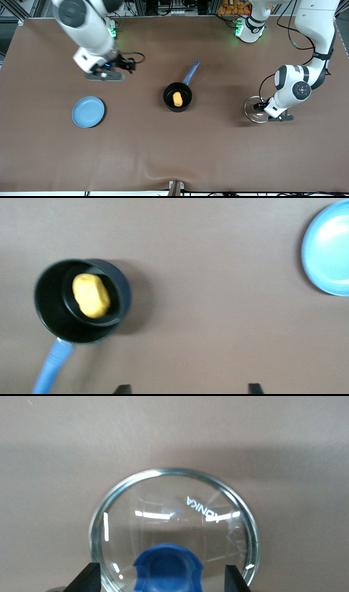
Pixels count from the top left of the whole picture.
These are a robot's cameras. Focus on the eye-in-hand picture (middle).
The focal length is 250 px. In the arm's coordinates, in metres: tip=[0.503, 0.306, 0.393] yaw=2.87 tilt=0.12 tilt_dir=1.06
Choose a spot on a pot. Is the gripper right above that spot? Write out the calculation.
Pot: pixel (44, 279)
Spot straight below the gripper: (204, 287)
Gap right in the picture ≈ -0.303 m
Gap up in the picture ≈ 0.032 m
Picture right, in the arm's axes = (cos(yaw), sin(yaw)) = (cos(2.87), sin(2.87)) = (-0.963, 0.268)
Picture up, in the arm's axes = (-sin(yaw), cos(yaw)) = (-0.268, -0.963)
Move = gap right * picture right + gap up * picture up = -0.303 * (-0.963, 0.268) + 0.032 * (-0.268, -0.963) = (0.283, -0.112) m
Goal = tip + move = (0.503, 0.306) + (0.283, -0.112) = (0.786, 0.194) m
Distance to move = sqrt(0.283^2 + (-0.112)^2) = 0.304 m
Lined up (within 0.02 m)? 0.304 >= 0.02, so no
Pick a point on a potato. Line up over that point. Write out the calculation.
Potato: pixel (91, 296)
Spot straight below the gripper: (204, 287)
Gap right in the picture ≈ -0.227 m
Gap up in the picture ≈ -0.008 m
Picture right, in the arm's axes = (cos(yaw), sin(yaw)) = (cos(2.87), sin(2.87)) = (-0.963, 0.268)
Picture up, in the arm's axes = (-sin(yaw), cos(yaw)) = (-0.268, -0.963)
Move = gap right * picture right + gap up * picture up = -0.227 * (-0.963, 0.268) + (-0.008) * (-0.268, -0.963) = (0.221, -0.053) m
Goal = tip + move = (0.503, 0.306) + (0.221, -0.053) = (0.724, 0.253) m
Distance to move = sqrt(0.221^2 + (-0.053)^2) = 0.227 m
Lined up before moving (within 0.02 m)? 0.227 >= 0.02, so no
